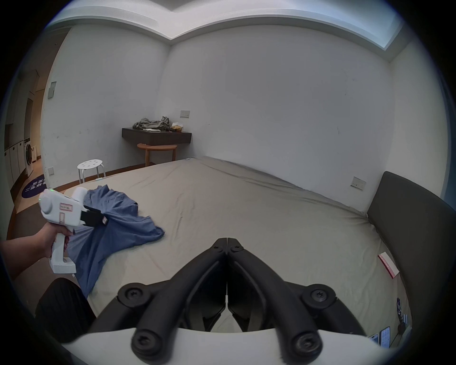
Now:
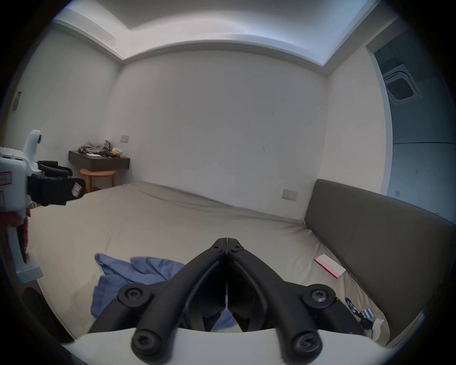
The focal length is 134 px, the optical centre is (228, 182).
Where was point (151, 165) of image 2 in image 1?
[216, 140]
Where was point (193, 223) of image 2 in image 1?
[270, 203]
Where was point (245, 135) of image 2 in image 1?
[319, 114]
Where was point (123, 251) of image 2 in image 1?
[200, 232]
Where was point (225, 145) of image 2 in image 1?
[298, 122]
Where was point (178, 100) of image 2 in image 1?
[242, 74]
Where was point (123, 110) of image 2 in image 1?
[179, 86]
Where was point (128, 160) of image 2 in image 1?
[190, 134]
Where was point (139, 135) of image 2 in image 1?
[201, 110]
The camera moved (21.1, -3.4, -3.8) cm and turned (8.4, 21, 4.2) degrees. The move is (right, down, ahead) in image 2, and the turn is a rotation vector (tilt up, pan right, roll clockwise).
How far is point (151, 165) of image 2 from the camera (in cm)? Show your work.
In image 1: (216, 140)
Lens distortion: too large to triangulate
Estimated depth ≈ 145.7 cm
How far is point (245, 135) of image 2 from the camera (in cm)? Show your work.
In image 1: (319, 114)
Lens distortion: too large to triangulate
Estimated depth ≈ 131.3 cm
